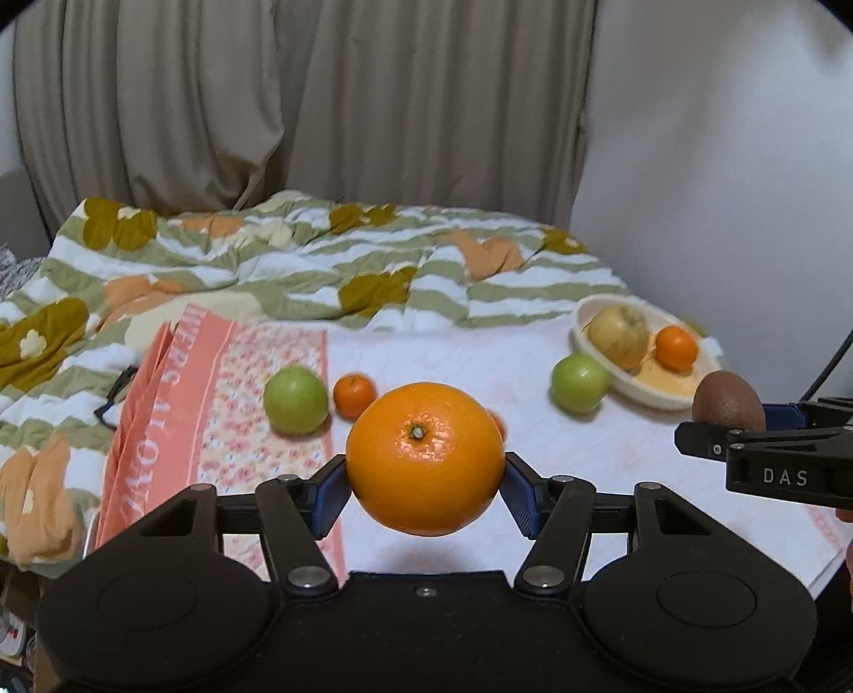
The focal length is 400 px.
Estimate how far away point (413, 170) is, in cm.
133.9
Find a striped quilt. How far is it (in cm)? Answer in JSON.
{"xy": [122, 270], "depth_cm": 72.4}
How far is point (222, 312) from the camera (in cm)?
68.4
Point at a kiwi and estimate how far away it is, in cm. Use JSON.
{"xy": [724, 398], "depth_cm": 17.5}
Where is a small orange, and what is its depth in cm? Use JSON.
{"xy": [425, 453], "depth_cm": 12.0}
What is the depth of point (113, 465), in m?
0.218
